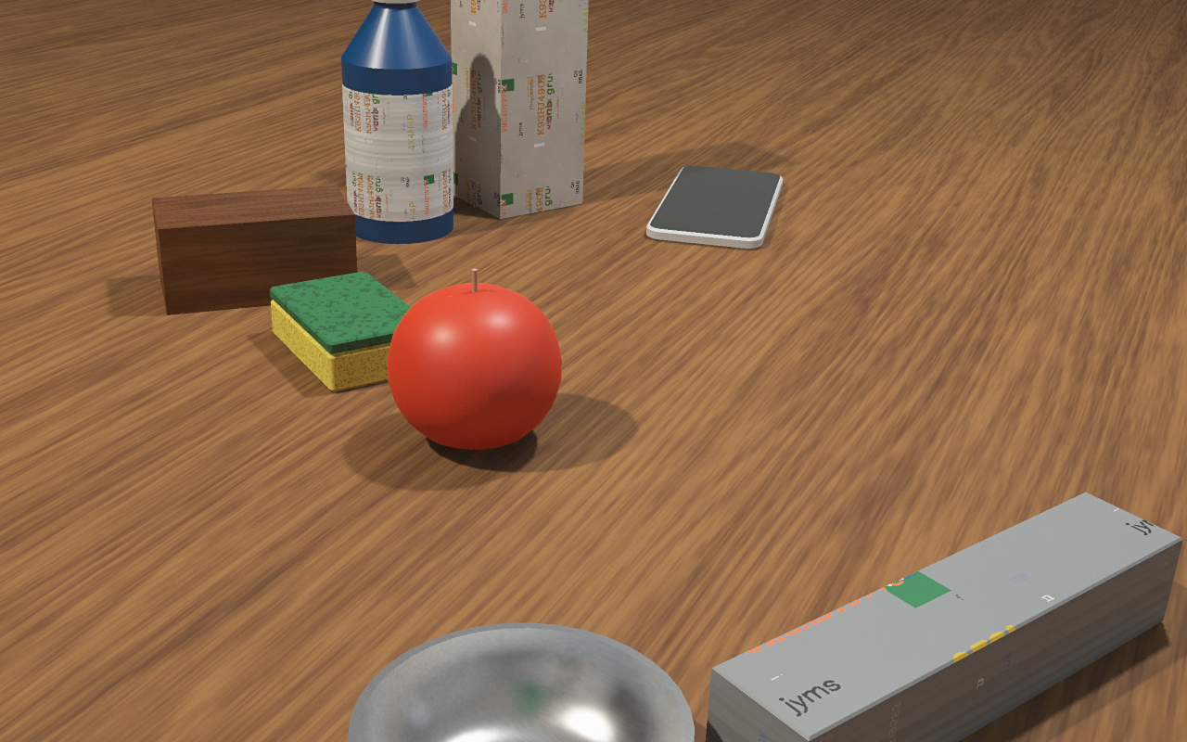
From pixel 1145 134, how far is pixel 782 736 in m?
0.95

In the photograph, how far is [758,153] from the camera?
1093 millimetres

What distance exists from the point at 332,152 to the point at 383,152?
8.86 inches

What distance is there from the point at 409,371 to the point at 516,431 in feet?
0.17

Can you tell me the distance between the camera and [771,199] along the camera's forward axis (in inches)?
37.53

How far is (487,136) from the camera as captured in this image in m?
0.91

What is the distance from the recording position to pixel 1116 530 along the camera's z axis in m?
0.50

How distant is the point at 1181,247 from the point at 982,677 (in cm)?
57.3

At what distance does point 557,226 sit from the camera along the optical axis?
2.990 feet

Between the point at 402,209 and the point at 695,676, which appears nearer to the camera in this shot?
the point at 695,676

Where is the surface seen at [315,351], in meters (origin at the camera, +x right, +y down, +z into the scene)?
(-0.137, -0.009, 0.676)

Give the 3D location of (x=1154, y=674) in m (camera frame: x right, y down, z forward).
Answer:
(0.197, 0.107, 0.484)

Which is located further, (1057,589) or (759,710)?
(1057,589)

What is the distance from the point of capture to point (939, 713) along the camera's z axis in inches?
17.01

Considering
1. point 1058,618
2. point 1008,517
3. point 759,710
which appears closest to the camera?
point 759,710

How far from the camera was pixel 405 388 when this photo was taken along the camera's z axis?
1.941 ft

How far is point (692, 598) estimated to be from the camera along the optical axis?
51.8 cm
